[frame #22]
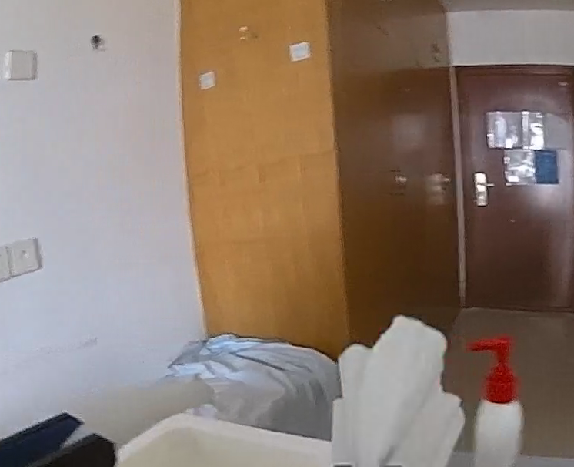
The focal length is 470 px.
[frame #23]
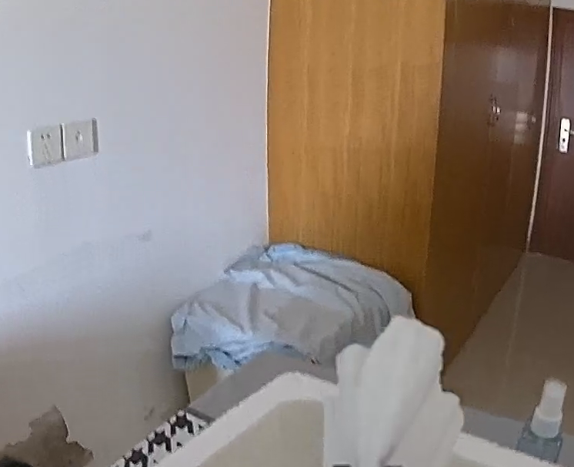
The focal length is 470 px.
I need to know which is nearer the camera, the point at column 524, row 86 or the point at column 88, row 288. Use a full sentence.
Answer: Between the point at column 524, row 86 and the point at column 88, row 288, the one that comes first in depth is the point at column 88, row 288.
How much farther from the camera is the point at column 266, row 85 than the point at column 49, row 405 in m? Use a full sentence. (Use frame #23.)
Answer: The depth of the point at column 266, row 85 minus the depth of the point at column 49, row 405 comes out to 0.52 m.
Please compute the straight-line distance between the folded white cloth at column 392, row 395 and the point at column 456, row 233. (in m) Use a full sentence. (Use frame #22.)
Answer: Between the folded white cloth at column 392, row 395 and the point at column 456, row 233, the distance is 3.68 m.
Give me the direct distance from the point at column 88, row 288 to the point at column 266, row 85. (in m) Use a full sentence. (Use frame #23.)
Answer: Going straight from the point at column 88, row 288 to the point at column 266, row 85 covers 0.85 m.
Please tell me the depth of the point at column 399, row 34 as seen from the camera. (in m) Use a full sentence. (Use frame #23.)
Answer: The distance from the camera to the point at column 399, row 34 is 1.25 m.
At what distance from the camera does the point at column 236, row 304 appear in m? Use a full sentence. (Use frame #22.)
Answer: Seen from the camera, the point at column 236, row 304 lies at a depth of 1.68 m.
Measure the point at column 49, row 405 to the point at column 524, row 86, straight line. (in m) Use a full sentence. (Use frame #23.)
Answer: Measured point to point, the point at column 49, row 405 and the point at column 524, row 86 are 2.62 m apart.
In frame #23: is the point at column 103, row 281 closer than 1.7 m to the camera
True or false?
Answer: true
